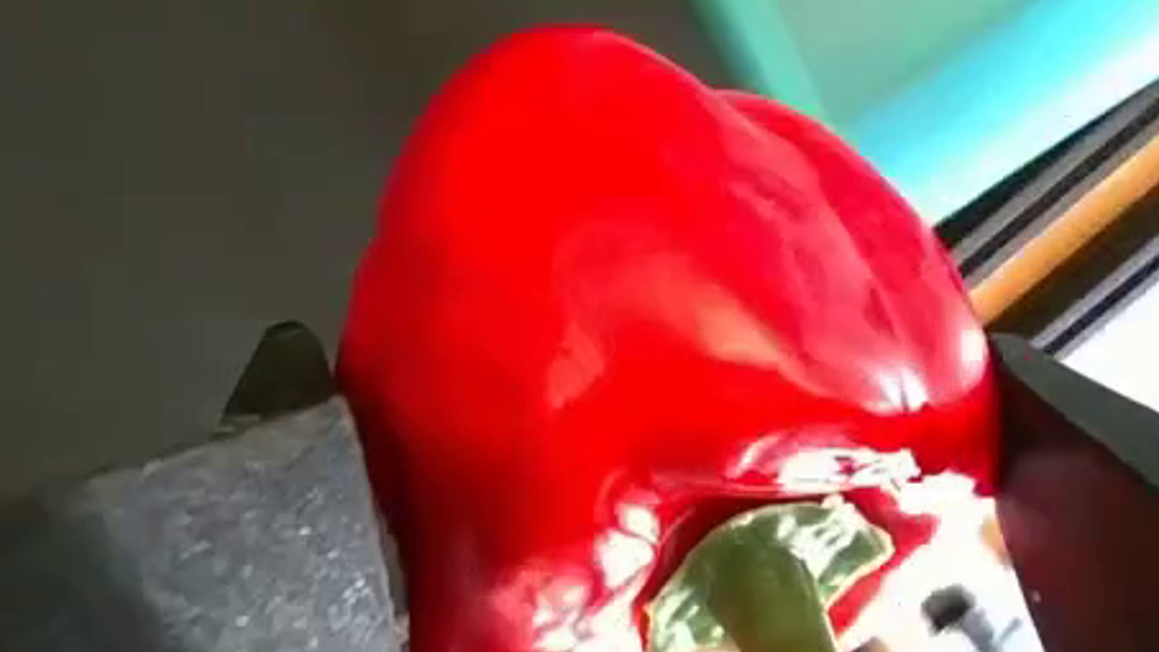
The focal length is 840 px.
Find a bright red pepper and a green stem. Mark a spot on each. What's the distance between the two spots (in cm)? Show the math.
Bright red pepper: pixel (674, 328), depth ≈ 7.7 cm
Green stem: pixel (761, 581), depth ≈ 8.0 cm
Difference in the image plane ≈ 2.6 cm
Depth difference = 8.0 − 7.7 = 0.3 cm
Distance = √(difference in the image plane² + depth difference²) = √(2.6² + 0.3²) = 2.6 cm
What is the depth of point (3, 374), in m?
0.23
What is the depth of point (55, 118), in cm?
21.1
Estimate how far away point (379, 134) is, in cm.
23.1
